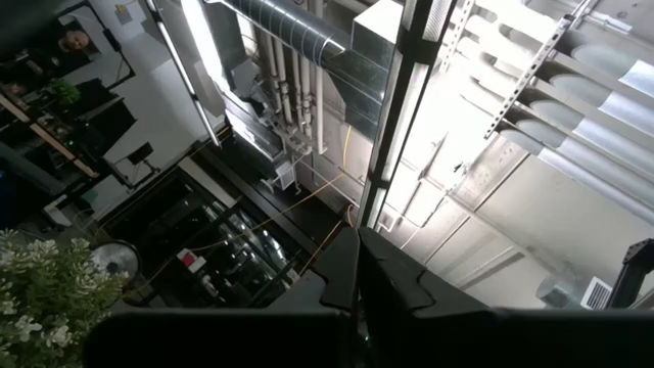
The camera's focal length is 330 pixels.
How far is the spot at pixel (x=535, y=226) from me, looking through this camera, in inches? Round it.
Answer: 93
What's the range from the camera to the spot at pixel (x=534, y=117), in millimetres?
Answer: 1590
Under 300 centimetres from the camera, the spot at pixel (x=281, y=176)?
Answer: no
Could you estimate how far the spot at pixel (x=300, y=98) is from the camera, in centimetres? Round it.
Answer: 320
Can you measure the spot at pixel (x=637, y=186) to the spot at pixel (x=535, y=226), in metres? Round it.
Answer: 1.00
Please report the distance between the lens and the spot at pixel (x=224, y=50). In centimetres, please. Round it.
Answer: 307
